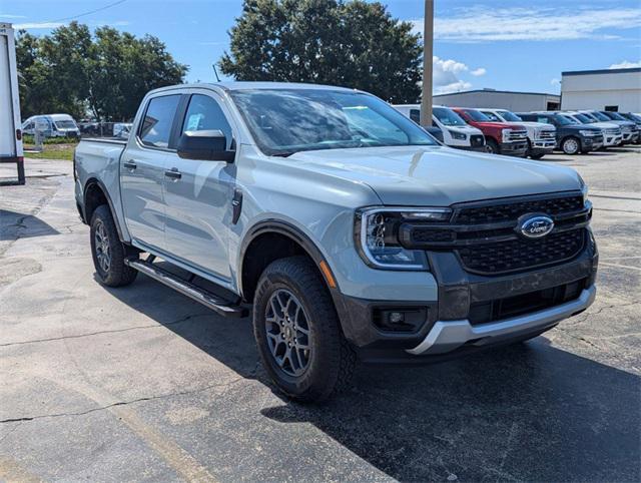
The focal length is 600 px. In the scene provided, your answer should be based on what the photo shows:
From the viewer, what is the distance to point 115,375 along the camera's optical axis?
412 cm

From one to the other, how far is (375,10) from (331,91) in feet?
154

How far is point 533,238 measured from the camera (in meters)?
3.27

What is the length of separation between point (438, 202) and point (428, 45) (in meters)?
11.6

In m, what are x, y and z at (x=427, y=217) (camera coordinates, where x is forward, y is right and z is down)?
(3.03, 0.54, -0.12)

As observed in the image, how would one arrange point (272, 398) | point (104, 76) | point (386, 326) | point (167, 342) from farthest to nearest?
point (104, 76) > point (167, 342) > point (272, 398) > point (386, 326)

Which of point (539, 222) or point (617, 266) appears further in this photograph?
point (617, 266)

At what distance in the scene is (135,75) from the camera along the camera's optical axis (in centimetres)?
5722

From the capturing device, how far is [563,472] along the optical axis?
294 cm

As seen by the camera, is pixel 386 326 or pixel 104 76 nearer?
pixel 386 326

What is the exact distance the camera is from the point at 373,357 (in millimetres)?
3172

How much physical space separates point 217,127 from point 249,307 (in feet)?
4.49

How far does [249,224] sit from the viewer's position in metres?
3.80

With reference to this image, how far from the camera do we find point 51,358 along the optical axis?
4.40 m

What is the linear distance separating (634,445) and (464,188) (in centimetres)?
163

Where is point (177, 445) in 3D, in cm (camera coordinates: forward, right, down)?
(323, -77, 109)

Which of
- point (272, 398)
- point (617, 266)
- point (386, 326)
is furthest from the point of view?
point (617, 266)

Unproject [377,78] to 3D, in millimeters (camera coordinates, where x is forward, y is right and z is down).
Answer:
(47812, 4494, -12926)

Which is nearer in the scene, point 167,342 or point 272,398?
point 272,398

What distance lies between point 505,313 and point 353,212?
3.32 feet

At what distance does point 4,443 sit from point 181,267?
6.50 ft

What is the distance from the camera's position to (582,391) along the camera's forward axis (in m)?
3.81

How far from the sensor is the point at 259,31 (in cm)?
4875
